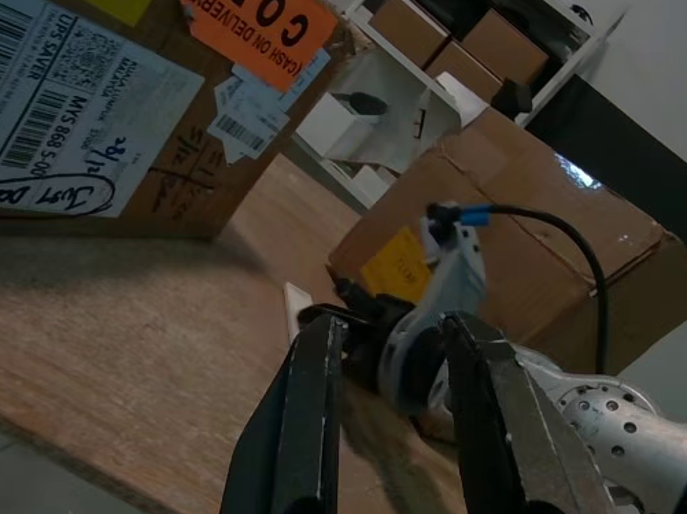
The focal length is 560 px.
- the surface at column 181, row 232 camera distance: 0.37m.
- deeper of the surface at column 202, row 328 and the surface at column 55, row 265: The surface at column 202, row 328.
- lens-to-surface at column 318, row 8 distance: 0.32m.
